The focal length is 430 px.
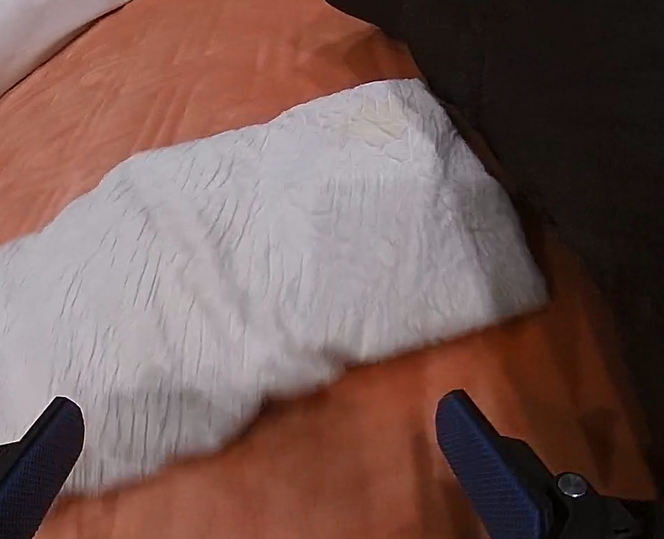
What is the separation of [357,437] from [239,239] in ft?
0.258

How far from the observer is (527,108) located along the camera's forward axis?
0.115 metres

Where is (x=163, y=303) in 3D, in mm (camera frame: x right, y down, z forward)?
(-59, 12, 145)

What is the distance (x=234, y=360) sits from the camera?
0.134 m

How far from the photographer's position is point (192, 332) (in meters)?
0.139

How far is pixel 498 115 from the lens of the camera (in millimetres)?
132

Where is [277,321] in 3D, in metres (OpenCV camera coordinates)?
(-0.017, 0.016, 0.135)

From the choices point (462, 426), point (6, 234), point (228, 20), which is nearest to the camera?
point (462, 426)

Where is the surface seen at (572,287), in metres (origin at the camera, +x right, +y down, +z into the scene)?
(0.087, 0.006, 0.140)

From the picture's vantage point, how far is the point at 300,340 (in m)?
0.133

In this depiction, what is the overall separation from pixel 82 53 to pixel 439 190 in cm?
52.0

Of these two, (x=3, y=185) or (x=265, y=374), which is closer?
(x=265, y=374)

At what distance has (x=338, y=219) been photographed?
148 mm

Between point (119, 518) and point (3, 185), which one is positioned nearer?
point (119, 518)

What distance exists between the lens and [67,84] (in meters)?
0.386

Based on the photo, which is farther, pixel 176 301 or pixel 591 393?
pixel 176 301

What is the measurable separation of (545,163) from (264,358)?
0.106 meters

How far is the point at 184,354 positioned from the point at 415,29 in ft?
0.510

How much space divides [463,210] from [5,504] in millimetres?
154

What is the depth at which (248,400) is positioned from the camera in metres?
0.132

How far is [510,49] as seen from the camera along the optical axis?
109mm

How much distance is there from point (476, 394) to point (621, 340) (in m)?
0.054

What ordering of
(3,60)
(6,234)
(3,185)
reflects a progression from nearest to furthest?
1. (6,234)
2. (3,185)
3. (3,60)
